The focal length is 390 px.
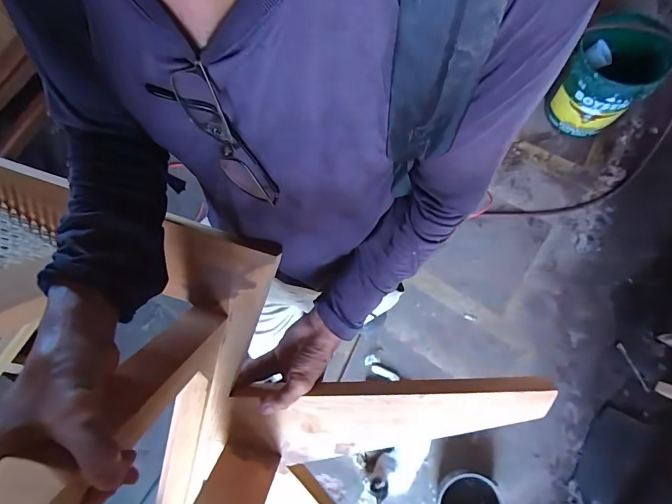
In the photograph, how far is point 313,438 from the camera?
1.695 ft

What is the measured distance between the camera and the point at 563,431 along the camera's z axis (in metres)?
1.298

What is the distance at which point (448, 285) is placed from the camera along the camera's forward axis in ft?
4.780

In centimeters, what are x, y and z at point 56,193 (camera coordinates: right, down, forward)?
(-36.7, -7.6, 51.3)

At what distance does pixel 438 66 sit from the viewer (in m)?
0.227

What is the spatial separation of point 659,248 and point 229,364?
64.42 inches

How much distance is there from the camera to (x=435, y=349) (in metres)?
1.384

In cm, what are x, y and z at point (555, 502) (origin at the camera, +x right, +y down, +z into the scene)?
(71.3, 81.4, 126.5)

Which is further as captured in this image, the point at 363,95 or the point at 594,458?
the point at 594,458

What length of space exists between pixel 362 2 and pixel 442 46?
0.050 m

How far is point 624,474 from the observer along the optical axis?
1.267 m

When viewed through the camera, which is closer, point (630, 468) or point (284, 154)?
point (284, 154)

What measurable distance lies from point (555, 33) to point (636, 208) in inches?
66.60

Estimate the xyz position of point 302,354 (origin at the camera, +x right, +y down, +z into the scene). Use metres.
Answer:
(-0.043, 0.133, 0.503)

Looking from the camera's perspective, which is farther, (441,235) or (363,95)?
(441,235)

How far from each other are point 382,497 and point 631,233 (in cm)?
132.1

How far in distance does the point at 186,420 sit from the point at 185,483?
4.77 inches

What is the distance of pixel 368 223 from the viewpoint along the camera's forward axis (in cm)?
42.9

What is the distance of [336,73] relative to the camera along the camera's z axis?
236 mm

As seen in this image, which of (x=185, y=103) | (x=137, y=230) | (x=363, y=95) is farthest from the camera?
(x=137, y=230)

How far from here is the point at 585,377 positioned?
132.1cm

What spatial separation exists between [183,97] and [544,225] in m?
1.498

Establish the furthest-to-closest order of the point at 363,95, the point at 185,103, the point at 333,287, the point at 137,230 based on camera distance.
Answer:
the point at 333,287 > the point at 137,230 > the point at 185,103 > the point at 363,95
